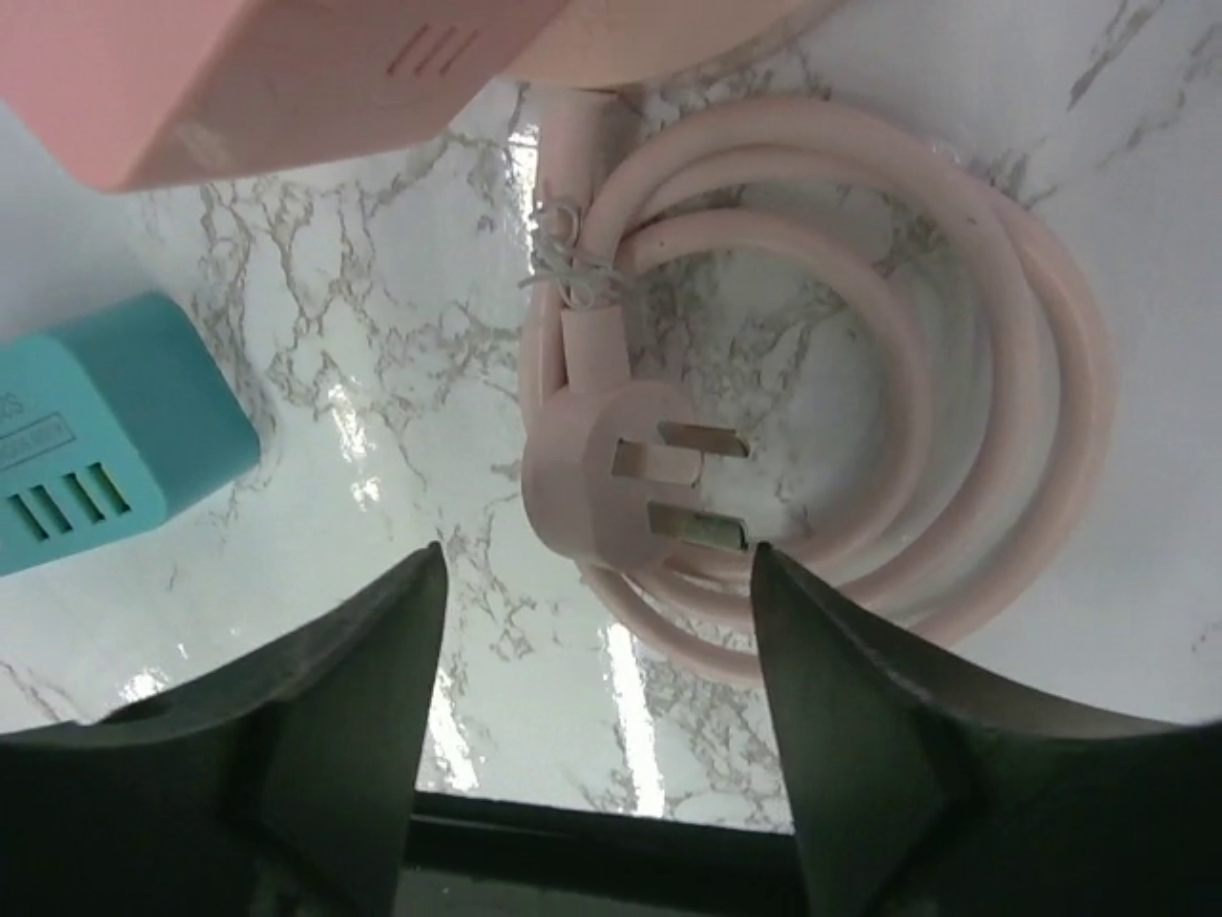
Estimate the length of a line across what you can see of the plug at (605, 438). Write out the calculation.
Physical span ~ 3.8 cm
Edges: (528, 437), (742, 441)
Apparent span = sqrt((742 - 528)**2 + (441 - 437)**2) = 214 px
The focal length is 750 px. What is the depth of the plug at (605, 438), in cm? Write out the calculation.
Distance = focal length * physical span / apparent span = 750 * 3.8 / 214 = 13.3 cm
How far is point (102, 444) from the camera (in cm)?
16.1
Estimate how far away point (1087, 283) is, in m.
0.127
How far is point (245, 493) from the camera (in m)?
0.200
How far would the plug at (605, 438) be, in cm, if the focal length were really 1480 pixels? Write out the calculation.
Distance = focal length * physical span / apparent span = 1480 * 3.8 / 214 = 26.3 cm
